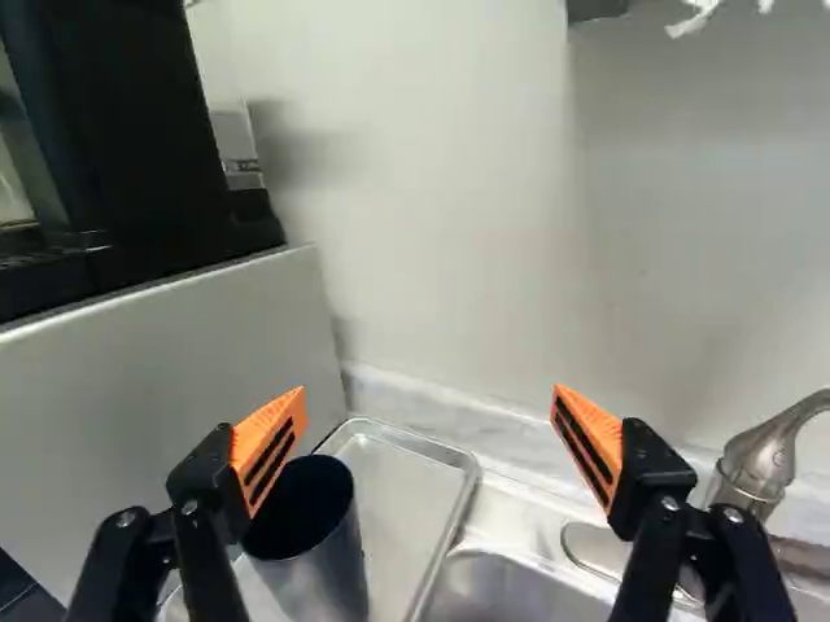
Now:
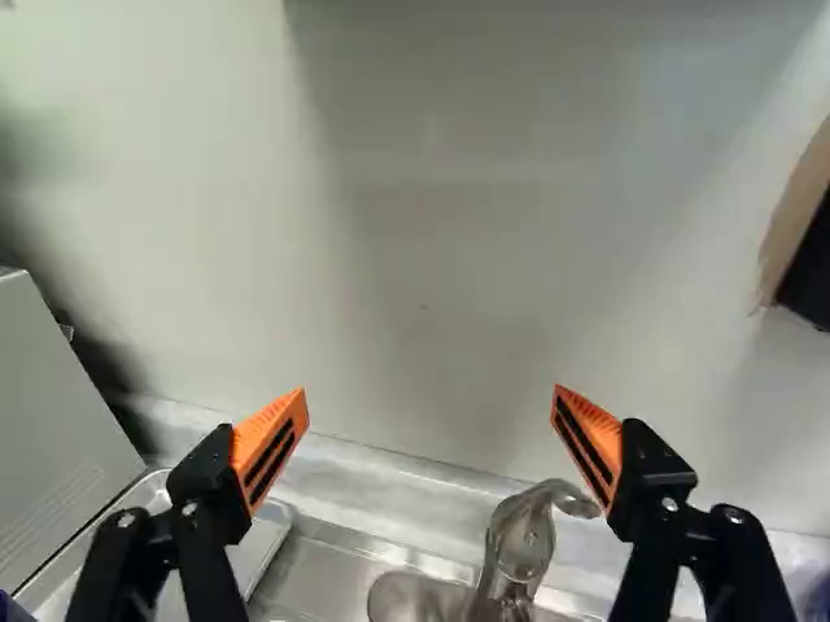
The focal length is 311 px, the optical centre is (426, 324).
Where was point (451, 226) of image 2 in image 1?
[685, 197]
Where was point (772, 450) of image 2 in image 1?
out of view
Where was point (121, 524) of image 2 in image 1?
on the gripper
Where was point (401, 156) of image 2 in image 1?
[647, 143]
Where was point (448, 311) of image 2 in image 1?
[664, 274]
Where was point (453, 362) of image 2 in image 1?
[659, 323]
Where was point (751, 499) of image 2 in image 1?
out of view
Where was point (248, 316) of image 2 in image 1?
[463, 286]
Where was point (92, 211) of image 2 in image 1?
[352, 206]
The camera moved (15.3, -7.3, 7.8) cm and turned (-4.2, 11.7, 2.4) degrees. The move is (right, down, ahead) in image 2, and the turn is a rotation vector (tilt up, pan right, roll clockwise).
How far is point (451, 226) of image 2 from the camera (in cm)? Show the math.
Same point in image 1: (685, 197)
Lens distortion: small
With the camera's turn undone = (685, 197) rotated by (4.2, -11.7, -2.4) degrees = (593, 180)
Parallax in x = 593 − 451 = 142 px
Pixels from centre = 593 − 426 = 167 px
Depth = (focal length × move right − pixels from centre × move ahead) / parallax = (311 × 15.3 − 167 × 7.8) / 142 = (4758.3 − 1302.6) / 142 = 3455.7 / 142 = 24.3 cm
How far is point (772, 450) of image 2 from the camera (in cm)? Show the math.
Same point in image 1: out of view, so can't triangulate
Depth by eye ≈ 26.2 cm
